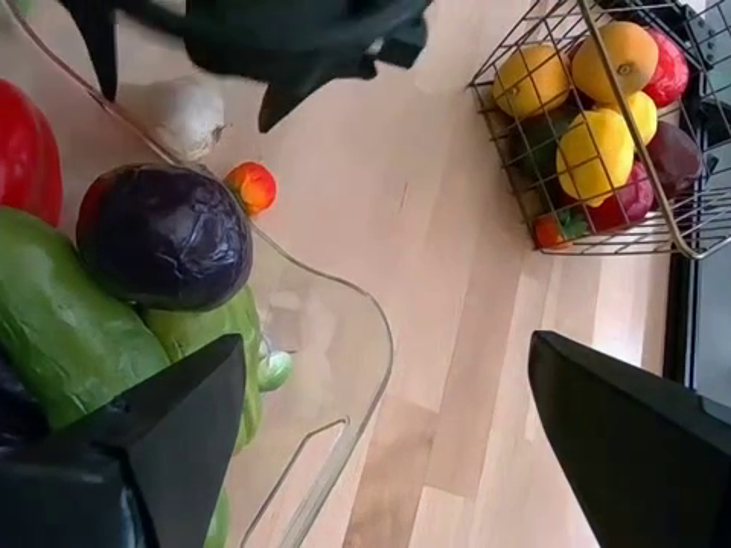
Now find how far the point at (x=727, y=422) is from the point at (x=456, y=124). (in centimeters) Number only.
38.0
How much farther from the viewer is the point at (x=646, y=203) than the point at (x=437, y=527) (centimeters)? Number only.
7.6
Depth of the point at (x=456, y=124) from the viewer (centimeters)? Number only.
41.9
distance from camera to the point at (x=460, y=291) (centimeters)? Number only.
38.5
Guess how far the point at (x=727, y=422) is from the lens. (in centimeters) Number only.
6.9
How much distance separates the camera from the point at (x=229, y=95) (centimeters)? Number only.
32.1
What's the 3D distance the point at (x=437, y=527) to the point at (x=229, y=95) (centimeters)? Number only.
31.9
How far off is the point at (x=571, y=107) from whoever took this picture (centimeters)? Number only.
39.6
